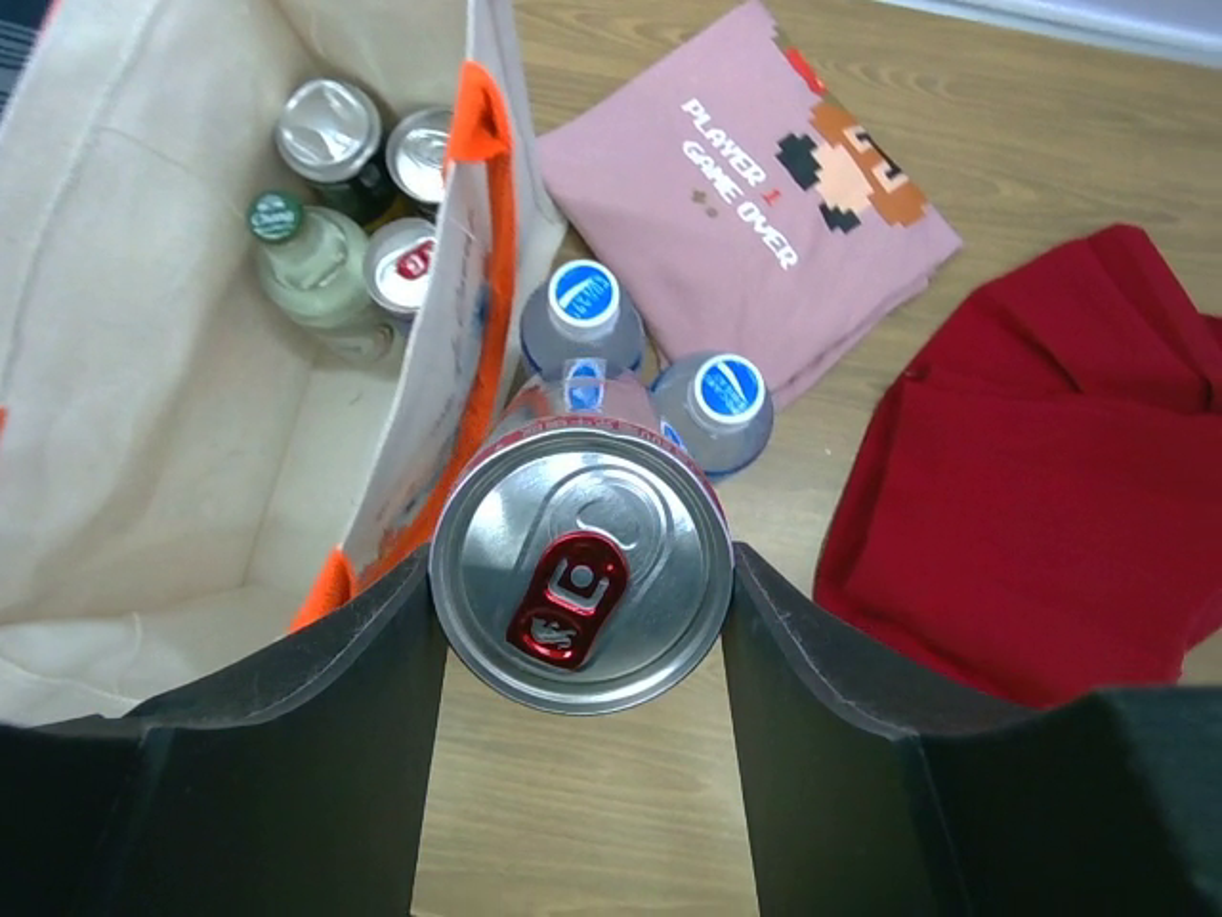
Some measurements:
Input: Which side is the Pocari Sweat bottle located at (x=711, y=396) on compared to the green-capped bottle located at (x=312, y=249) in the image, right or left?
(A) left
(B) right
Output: (B)
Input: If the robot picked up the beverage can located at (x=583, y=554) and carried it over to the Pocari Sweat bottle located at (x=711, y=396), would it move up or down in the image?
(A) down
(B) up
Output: (B)
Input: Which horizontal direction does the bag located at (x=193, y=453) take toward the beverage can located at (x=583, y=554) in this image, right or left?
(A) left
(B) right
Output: (B)
